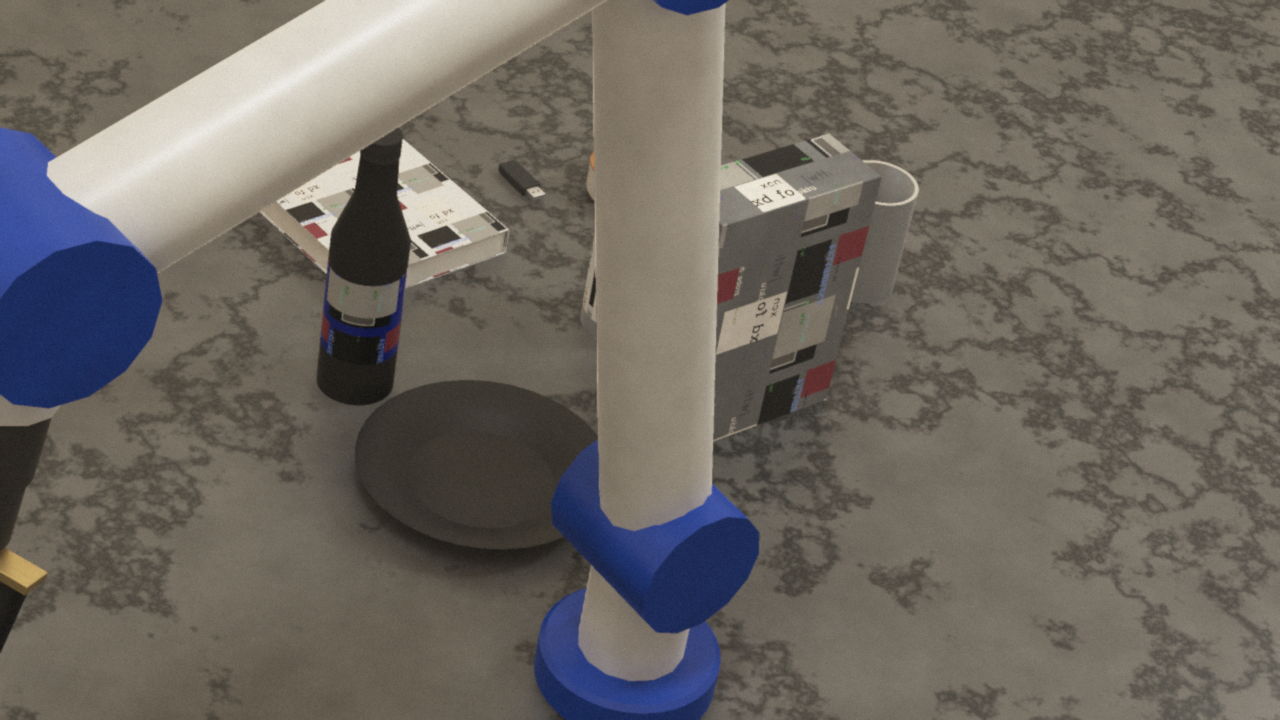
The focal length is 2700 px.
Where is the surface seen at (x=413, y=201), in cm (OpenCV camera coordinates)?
(-19.0, -13.3, 226.1)

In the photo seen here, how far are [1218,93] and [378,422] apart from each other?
3.388ft

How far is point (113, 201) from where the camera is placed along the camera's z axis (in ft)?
4.29

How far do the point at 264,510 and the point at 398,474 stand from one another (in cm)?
10.6

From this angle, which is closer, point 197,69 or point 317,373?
point 317,373

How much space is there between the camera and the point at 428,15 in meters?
1.36

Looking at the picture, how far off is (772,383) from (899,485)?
12.7 cm

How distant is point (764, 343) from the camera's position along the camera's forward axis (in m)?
2.07

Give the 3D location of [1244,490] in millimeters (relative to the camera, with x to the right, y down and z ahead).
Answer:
(484, 104, 2164)

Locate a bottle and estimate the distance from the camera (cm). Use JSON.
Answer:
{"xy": [366, 282], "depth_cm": 200.7}

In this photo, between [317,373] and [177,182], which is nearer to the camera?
[177,182]

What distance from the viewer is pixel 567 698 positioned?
6.012 ft

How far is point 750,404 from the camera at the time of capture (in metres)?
2.11

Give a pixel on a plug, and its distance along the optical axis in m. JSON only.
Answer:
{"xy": [521, 179], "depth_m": 2.339}

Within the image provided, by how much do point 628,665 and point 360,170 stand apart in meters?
0.42

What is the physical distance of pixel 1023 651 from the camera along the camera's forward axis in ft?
6.47

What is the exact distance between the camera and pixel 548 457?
2056 mm

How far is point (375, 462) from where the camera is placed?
78.97 inches

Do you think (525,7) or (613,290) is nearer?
(525,7)
